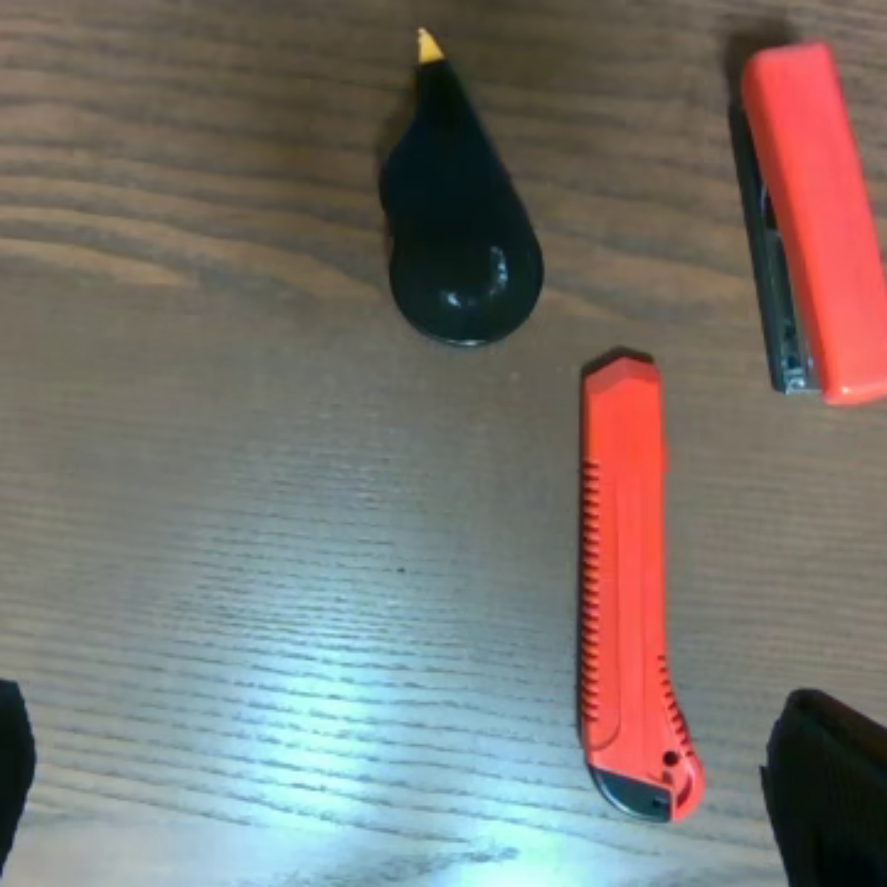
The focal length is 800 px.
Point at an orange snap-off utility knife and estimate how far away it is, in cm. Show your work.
Position in the image: (644, 762)
Opposite edges: (599, 368), (649, 819)
Span in the image = √((649 − 599)² + (819 − 368)²) = 454 px
True span ≈ 14.5 cm
Distance from the camera = focal length × true span ÷ span in the image = 800 × 14.5 ÷ 454 = 25.6 cm
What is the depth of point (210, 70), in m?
0.256
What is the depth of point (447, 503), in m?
0.265
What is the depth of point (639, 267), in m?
0.258
